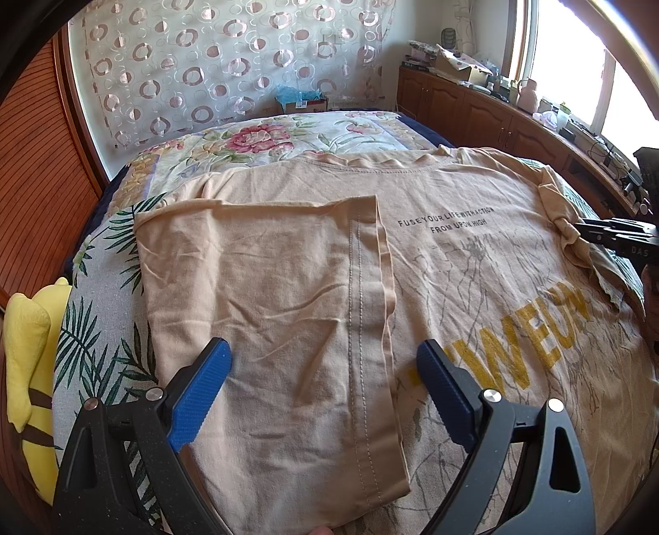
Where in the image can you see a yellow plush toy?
(29, 350)

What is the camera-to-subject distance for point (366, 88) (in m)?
1.51

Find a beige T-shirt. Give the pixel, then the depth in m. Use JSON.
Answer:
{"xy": [474, 264], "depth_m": 0.144}

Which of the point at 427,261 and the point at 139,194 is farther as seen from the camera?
the point at 139,194

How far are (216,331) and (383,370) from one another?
85mm

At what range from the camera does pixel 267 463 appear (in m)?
0.09

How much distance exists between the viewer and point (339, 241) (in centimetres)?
15.1

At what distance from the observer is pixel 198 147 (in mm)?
814

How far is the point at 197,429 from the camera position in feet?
0.24

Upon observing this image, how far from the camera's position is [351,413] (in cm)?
10.0

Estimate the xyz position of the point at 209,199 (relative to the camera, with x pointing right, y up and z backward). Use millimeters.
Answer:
(-88, 61, -176)

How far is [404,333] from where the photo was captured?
120 mm

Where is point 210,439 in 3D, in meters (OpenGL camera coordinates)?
(-0.050, -0.071, -0.088)

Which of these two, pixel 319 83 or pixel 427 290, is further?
pixel 319 83

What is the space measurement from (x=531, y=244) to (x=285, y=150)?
79.5 centimetres

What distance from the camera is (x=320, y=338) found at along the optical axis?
118 mm

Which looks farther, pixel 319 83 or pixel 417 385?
pixel 319 83

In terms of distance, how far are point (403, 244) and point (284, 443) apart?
0.13 m

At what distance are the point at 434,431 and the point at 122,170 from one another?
120.6 centimetres
